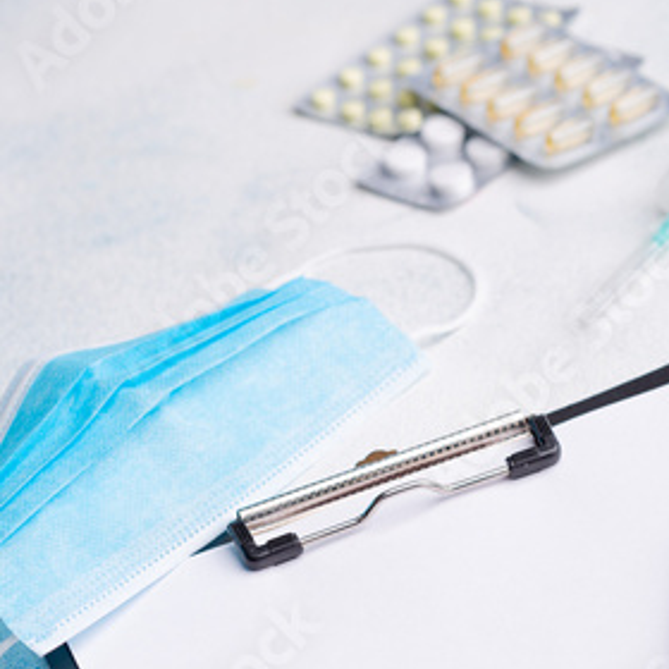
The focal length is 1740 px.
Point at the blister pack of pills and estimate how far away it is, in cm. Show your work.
Location: (414, 51)
Opposite edges: (311, 115), (574, 10)
Size in the image = √((574 - 311)² + (115 - 10)²) = 283 px
True size ≈ 11.9 cm
Distance from the camera = focal length · true size / size in the image = 1740 · 11.9 / 283 = 73.2 cm
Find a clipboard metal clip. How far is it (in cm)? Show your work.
Location: (397, 479)
Opposite edges: (232, 538), (550, 428)
Size in the image = √((550 - 232)² + (538 - 428)²) = 336 px
True size ≈ 11.1 cm
Distance from the camera = focal length · true size / size in the image = 1740 · 11.1 / 336 = 57.5 cm
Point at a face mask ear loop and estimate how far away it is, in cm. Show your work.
Location: (426, 330)
Opposite edges: (316, 256), (474, 309)
Size in the image = √((474 - 316)² + (309 - 256)²) = 167 px
True size ≈ 6.1 cm
Distance from the camera = focal length · true size / size in the image = 1740 · 6.1 / 167 = 63.6 cm
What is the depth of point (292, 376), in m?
0.614
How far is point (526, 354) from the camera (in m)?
0.636
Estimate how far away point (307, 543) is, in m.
0.574
